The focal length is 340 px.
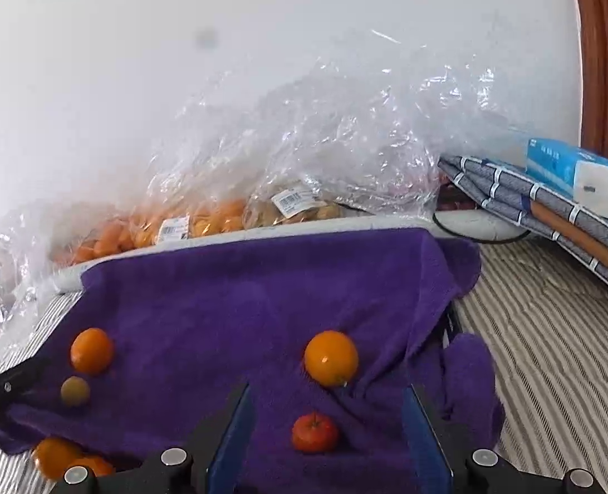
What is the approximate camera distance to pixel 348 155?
37.8cm

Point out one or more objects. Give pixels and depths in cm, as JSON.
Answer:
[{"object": "tissue pack", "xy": [581, 177], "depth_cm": 26.3}, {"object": "small reddish tangerine", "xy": [315, 433], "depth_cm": 15.0}]

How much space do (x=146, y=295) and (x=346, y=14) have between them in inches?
15.02

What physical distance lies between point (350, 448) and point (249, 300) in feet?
0.537

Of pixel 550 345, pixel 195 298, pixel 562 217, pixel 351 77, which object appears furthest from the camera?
pixel 351 77

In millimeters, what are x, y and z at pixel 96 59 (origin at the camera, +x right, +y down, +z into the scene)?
(-278, -264, 350)

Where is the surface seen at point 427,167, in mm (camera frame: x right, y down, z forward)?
(115, -78, 309)

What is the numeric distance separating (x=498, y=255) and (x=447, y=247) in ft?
0.242

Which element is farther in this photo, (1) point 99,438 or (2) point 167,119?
(2) point 167,119

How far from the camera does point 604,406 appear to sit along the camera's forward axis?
133 mm

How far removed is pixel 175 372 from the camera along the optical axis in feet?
0.749

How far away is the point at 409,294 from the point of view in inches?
9.91

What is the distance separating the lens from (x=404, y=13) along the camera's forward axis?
338mm

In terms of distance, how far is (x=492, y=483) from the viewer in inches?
2.13

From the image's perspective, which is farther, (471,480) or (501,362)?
(501,362)

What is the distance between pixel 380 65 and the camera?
33.3cm

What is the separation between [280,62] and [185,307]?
289mm

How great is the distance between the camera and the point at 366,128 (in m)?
0.359
